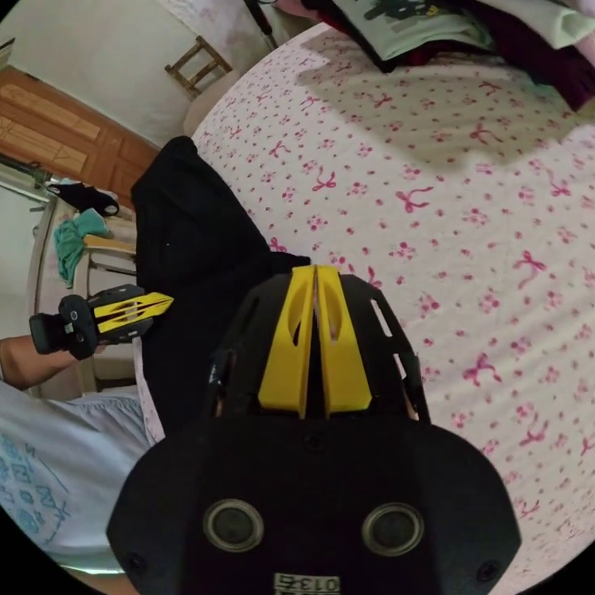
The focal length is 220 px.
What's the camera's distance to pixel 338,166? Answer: Approximately 0.198 metres.
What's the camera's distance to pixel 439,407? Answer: Approximately 0.141 metres.
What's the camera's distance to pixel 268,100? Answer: Approximately 0.265 metres.
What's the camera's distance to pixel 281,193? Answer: Approximately 0.229 metres.
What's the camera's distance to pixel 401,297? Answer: Approximately 0.163 metres.
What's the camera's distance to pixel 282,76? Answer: Approximately 0.261 metres.
